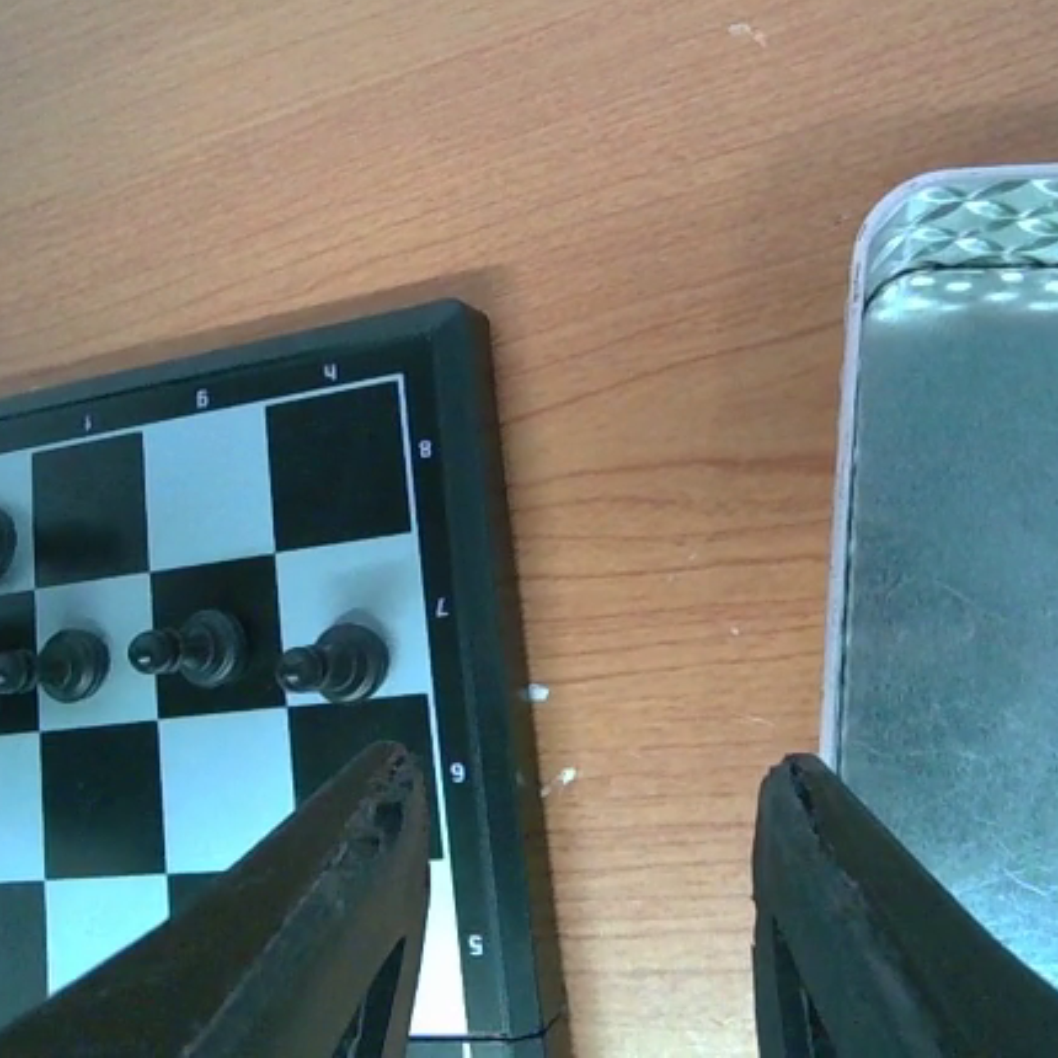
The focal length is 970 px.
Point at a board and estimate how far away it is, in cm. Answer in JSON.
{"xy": [301, 481], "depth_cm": 20.1}
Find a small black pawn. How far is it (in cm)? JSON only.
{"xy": [207, 650], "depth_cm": 19.4}
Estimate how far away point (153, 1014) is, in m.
0.050
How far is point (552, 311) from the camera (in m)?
0.208
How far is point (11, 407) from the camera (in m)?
0.226
